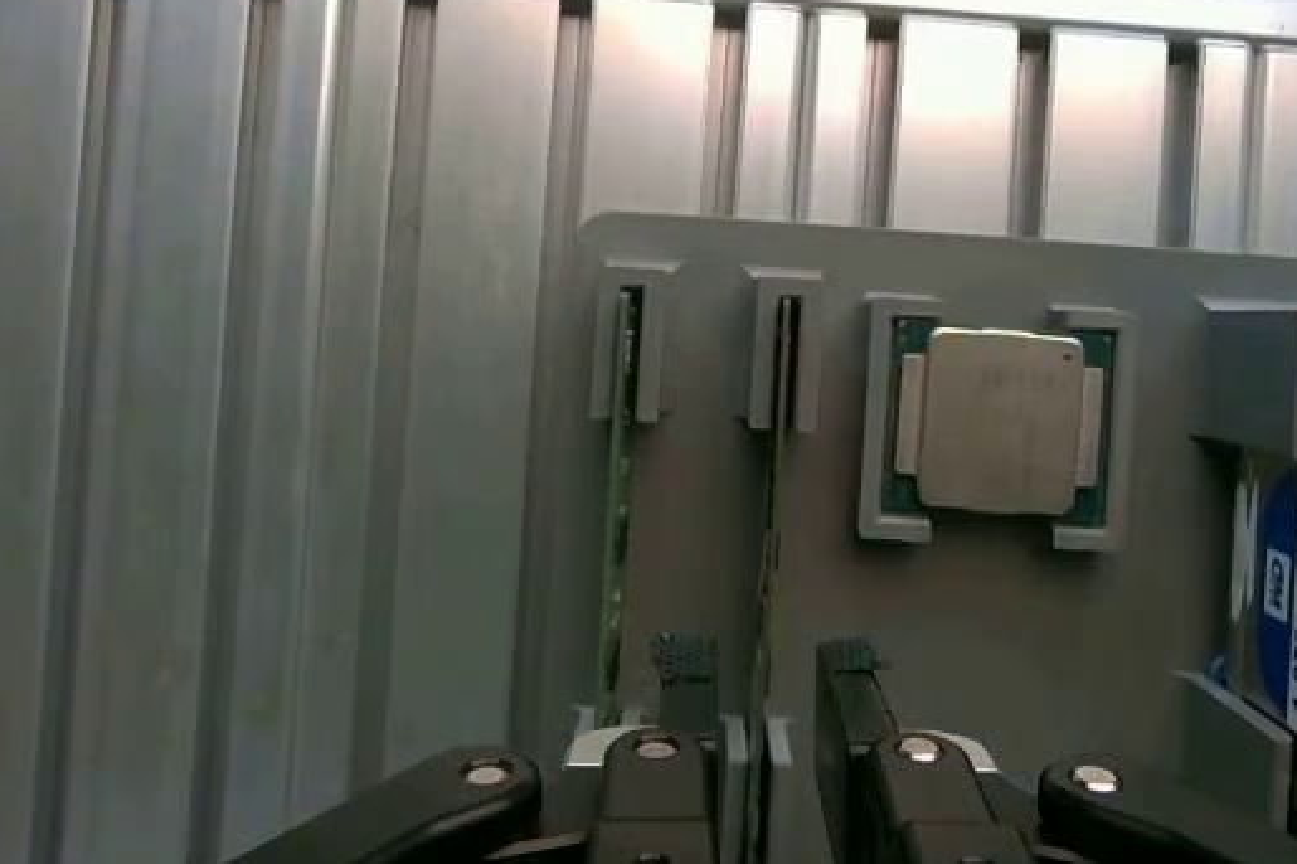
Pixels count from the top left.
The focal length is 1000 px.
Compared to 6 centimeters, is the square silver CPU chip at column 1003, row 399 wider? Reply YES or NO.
NO.
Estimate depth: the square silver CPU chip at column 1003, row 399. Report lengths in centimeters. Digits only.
23.5
